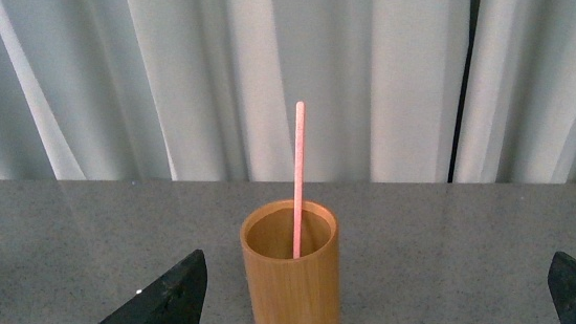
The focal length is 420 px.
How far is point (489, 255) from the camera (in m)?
0.505
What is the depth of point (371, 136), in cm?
62.5
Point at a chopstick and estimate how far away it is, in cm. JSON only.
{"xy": [297, 179], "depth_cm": 37.0}
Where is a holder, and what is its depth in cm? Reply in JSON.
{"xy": [289, 303], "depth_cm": 33.4}
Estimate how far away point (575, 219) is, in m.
0.563
